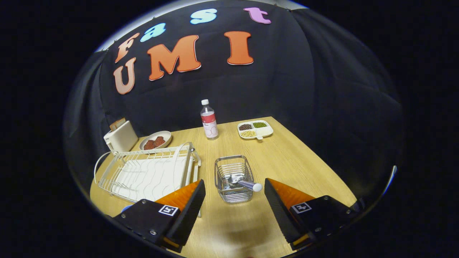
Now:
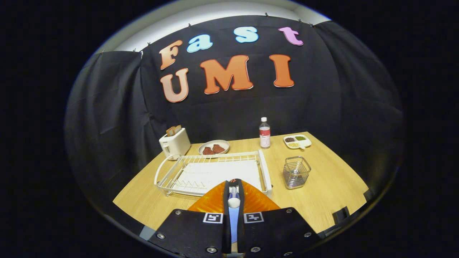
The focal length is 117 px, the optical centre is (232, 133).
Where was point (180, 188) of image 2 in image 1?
[116, 189]
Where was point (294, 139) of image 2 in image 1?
[251, 126]
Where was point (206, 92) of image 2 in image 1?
[151, 78]
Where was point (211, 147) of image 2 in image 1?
[153, 140]
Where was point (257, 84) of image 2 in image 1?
[206, 63]
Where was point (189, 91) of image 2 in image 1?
[135, 80]
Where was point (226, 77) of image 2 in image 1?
[171, 59]
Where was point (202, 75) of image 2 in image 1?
[148, 61]
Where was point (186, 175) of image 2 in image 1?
[124, 174]
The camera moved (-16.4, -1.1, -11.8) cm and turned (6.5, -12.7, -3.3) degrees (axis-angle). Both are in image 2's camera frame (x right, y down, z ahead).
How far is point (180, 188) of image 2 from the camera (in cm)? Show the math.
In image 1: (116, 189)
Lens distortion: too large to triangulate
Estimated depth ≈ 38.2 cm
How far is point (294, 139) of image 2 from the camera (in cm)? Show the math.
In image 1: (251, 126)
Lens distortion: too large to triangulate
Estimated depth ≈ 63.1 cm
